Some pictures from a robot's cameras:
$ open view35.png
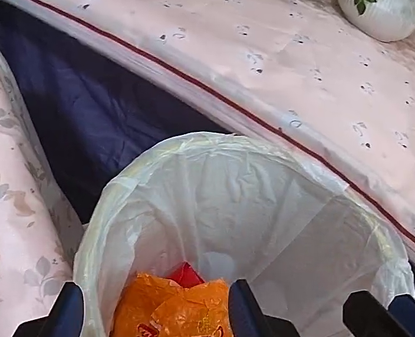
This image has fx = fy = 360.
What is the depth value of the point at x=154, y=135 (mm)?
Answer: Approximately 622 mm.
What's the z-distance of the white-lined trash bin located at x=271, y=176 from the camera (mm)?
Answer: Approximately 324 mm.
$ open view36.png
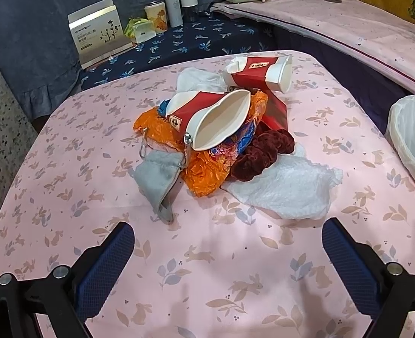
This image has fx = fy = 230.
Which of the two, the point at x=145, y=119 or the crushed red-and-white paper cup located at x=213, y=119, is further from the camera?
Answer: The point at x=145, y=119.
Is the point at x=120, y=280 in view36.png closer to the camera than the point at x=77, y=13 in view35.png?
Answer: Yes.
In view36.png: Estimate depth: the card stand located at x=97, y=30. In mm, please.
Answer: Approximately 745 mm.
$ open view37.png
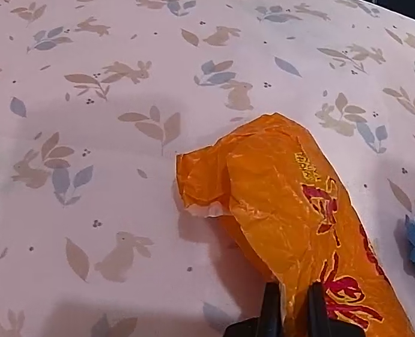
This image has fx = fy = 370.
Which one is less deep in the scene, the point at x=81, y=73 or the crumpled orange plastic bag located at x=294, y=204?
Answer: The crumpled orange plastic bag located at x=294, y=204.
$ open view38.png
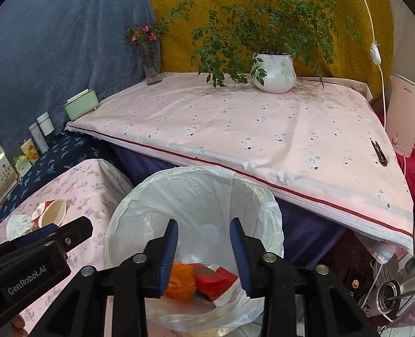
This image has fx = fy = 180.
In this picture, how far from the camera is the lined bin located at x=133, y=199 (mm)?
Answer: Approximately 283 mm.
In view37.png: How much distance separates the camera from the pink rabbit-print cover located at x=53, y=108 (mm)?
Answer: Approximately 195 mm.
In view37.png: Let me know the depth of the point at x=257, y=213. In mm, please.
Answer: Approximately 113 mm.
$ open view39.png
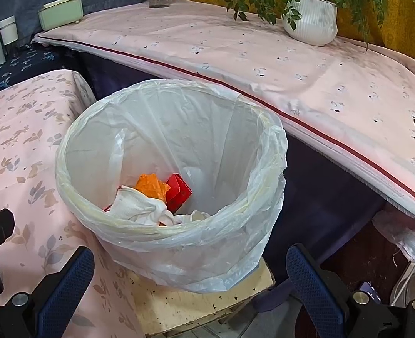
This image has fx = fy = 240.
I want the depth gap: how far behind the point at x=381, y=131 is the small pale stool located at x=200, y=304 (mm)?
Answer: Approximately 97 mm.
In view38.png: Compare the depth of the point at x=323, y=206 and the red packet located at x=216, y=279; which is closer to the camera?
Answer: The point at x=323, y=206.
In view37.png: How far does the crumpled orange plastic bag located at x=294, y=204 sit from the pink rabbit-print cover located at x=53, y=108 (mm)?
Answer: Approximately 147 mm.
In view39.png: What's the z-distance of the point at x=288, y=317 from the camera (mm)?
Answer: Approximately 760 mm.
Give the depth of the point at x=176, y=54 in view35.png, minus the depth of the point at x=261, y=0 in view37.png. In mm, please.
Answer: 59 mm.
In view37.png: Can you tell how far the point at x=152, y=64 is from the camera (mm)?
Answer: Approximately 217 mm.
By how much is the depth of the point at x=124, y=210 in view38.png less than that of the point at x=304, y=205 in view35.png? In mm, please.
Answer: 60 mm.
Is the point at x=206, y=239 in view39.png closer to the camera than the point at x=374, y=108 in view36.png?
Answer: Yes.
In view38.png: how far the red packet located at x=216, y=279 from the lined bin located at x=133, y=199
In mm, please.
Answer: Approximately 219 mm.
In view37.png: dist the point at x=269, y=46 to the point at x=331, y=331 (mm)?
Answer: Approximately 193 mm.
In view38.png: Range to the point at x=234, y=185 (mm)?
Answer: Approximately 293 mm.
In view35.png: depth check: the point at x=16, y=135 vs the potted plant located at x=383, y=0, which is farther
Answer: The potted plant located at x=383, y=0.
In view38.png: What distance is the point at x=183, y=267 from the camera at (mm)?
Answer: Approximately 298 mm.
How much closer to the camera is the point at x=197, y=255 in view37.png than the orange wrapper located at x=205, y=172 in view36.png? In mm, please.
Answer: 94 mm.
